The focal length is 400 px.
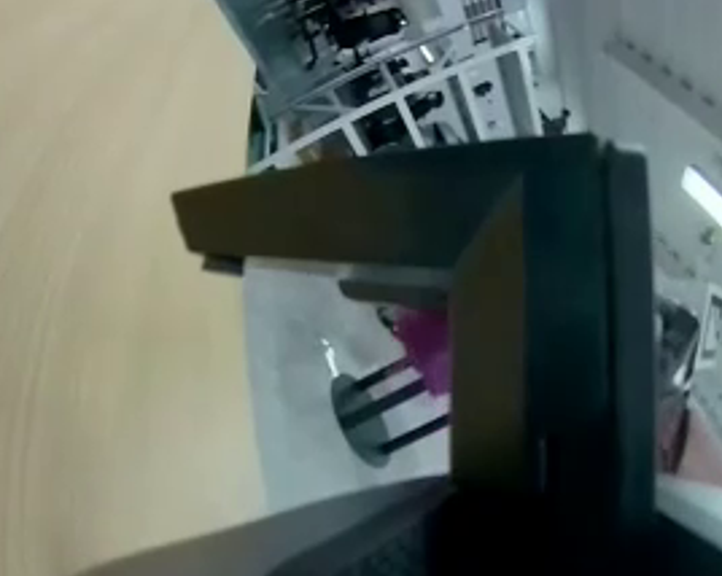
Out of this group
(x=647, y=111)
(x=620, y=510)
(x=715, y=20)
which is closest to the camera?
(x=620, y=510)

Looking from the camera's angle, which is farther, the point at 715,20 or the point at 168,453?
the point at 715,20

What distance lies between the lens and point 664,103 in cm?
201.9

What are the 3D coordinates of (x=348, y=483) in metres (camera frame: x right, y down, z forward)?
(-0.092, 0.855, 1.773)

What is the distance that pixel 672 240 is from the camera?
3.056 metres

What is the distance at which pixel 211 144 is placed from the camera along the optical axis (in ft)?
1.701

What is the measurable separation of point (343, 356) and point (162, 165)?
2.179 metres

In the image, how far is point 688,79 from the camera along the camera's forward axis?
6.162 ft

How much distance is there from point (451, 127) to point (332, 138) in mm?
834

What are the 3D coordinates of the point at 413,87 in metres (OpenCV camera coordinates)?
(0.242, -1.151, 2.229)

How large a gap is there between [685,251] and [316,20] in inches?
183.06

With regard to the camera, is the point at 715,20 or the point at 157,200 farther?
the point at 715,20

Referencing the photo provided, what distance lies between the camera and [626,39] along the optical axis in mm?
2336

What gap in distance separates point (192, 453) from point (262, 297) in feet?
5.917

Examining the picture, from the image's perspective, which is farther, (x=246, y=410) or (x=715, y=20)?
(x=715, y=20)

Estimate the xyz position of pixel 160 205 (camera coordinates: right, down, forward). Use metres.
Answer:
(-0.180, -0.070, 0.374)

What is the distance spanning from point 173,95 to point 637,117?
3.536m

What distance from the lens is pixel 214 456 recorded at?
0.289m

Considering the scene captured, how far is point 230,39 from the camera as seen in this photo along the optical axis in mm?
747

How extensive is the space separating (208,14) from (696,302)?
84.9cm

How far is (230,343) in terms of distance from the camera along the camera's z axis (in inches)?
14.75

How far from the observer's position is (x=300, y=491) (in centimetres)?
148.9

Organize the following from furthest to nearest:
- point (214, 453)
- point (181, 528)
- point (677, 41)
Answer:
point (677, 41) > point (214, 453) > point (181, 528)
